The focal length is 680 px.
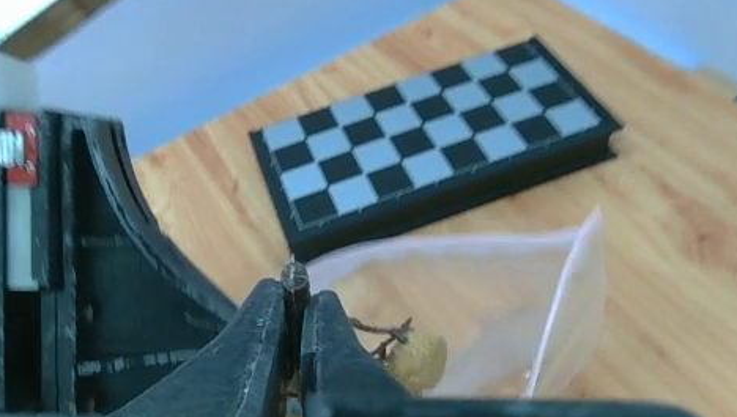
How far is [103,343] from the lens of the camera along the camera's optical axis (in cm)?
20.6

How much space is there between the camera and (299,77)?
781 mm

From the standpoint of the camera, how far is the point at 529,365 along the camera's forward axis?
1.686 ft

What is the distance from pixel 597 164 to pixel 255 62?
40.3cm

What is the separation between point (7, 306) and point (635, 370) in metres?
0.446

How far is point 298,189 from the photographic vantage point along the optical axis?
2.006 ft

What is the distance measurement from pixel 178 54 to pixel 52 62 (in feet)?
0.437

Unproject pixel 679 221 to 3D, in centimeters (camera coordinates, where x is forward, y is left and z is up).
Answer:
(58.7, -26.2, -1.1)

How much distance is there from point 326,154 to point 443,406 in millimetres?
605

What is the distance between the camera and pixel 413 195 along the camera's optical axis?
0.591 metres

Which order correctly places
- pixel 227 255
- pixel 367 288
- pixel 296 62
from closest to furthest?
pixel 367 288, pixel 227 255, pixel 296 62

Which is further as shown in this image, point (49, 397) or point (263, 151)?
point (263, 151)

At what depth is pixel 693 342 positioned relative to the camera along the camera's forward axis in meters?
0.513

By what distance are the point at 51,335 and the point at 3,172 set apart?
0.163 ft

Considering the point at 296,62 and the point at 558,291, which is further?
the point at 296,62

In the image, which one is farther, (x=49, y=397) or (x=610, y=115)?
(x=610, y=115)

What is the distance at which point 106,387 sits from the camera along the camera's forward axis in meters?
0.203

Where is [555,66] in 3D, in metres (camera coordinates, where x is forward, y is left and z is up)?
(0.680, -0.183, 0.140)

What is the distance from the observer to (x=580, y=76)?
72.4 centimetres

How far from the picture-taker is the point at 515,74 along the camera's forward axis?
68.0cm

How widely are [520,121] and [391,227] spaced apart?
0.517 ft

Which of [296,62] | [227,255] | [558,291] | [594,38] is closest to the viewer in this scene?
[558,291]

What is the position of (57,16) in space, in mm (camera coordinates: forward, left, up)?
(187, 89, 55)
